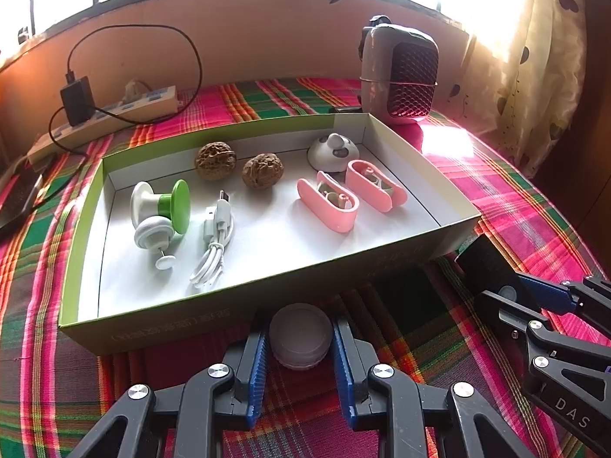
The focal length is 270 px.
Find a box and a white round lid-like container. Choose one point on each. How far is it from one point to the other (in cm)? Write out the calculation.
Box: pixel (281, 255), depth ≈ 15.5 cm
White round lid-like container: pixel (300, 333), depth ≈ 11.0 cm
Difference in the image plane ≈ 3.4 cm
Depth difference = 15.5 - 11.0 = 4.5 cm
Total distance = √(difference in the image plane² + depth difference²) = √(3.4² + 4.5²) = 5.6 cm
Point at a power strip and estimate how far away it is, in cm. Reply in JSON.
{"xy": [160, 102], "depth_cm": 28.0}
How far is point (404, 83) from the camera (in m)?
0.245
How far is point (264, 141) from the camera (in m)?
0.209
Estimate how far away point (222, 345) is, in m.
0.119
